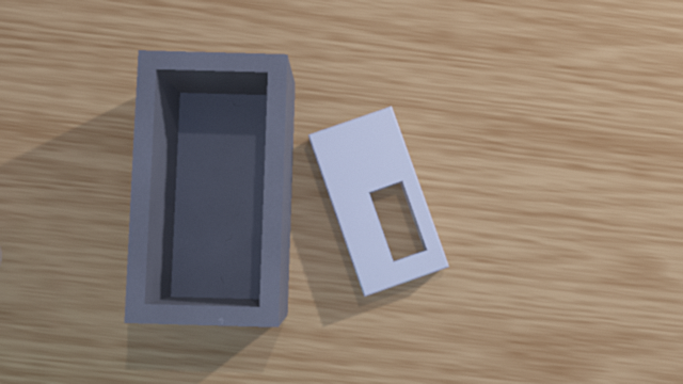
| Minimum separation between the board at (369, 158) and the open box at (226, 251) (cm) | 0.6 |
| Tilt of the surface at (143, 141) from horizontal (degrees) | 0 |
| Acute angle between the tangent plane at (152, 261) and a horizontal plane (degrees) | 90 |
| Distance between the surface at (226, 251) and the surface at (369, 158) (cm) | 6.4 |
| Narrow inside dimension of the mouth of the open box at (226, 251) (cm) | 3.7 |
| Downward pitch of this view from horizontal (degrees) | 85 |
